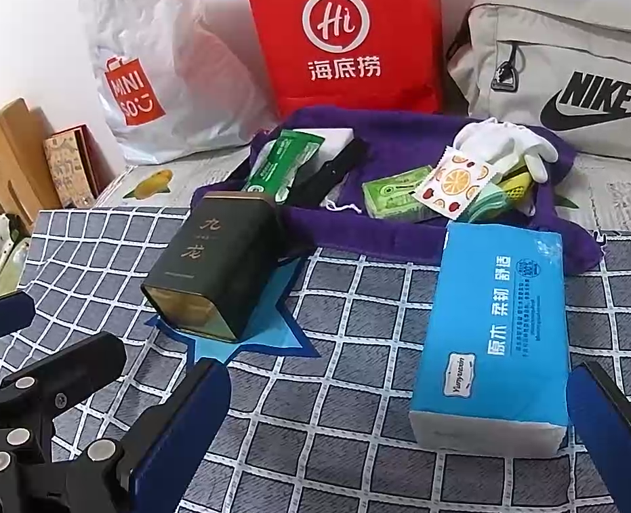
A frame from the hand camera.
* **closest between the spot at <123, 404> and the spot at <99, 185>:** The spot at <123, 404>
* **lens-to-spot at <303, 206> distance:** 42 cm
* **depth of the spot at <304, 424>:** 27 cm
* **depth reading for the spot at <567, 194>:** 37 cm
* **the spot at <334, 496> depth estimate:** 23 cm
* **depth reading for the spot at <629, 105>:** 35 cm
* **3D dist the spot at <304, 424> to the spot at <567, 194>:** 34 cm
